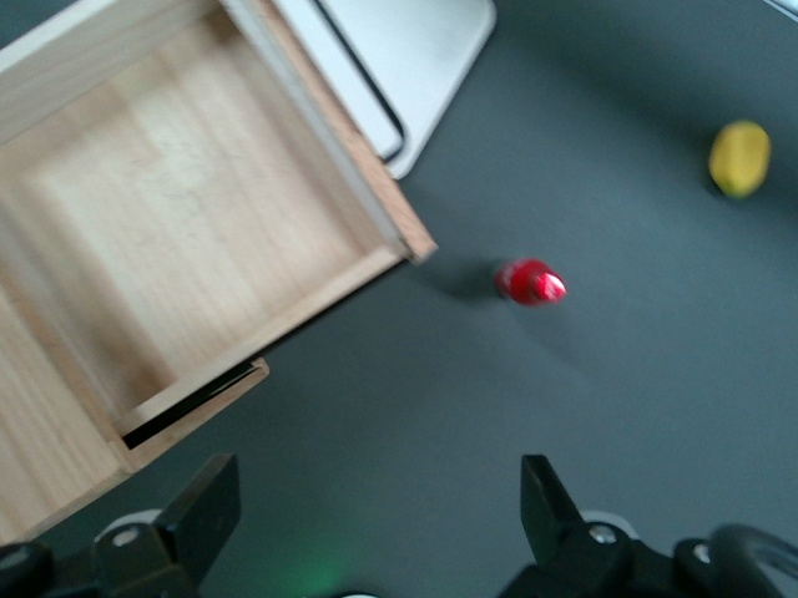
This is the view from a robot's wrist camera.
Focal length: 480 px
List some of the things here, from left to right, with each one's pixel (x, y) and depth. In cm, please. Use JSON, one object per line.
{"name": "wooden drawer box", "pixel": [182, 189], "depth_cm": 42.4}
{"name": "red bottle", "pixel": [525, 282], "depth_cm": 48.0}
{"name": "yellow lemon", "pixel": [738, 162], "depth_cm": 57.9}

